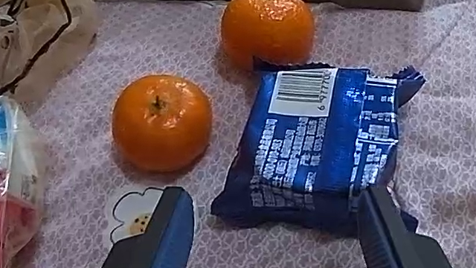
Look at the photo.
### If the image were wrongly displayed as its mirror image, which way would one look from the tangerine seen at x=161, y=122 to find the blue packet seen at x=322, y=129, left or right?
left

### Suppose the image is cut in two down the middle and only the right piece is saved. Is the tangerine seen at x=161, y=122 in the saved piece?
no

